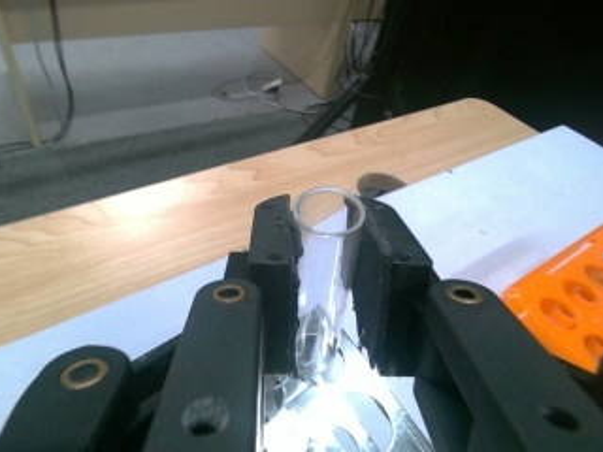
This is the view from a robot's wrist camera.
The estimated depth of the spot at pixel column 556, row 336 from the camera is 188 mm.
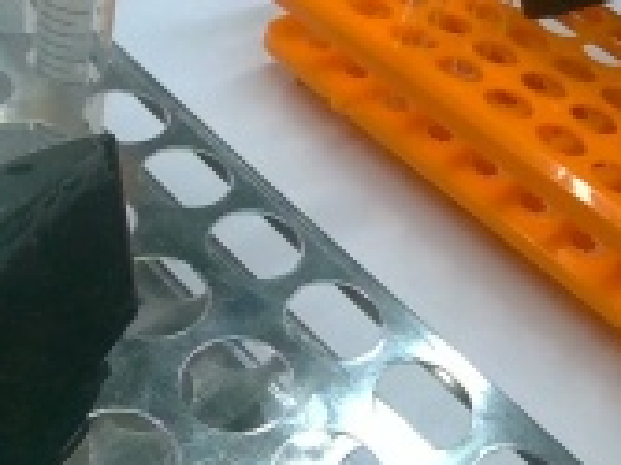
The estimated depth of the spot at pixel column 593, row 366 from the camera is 254 mm.
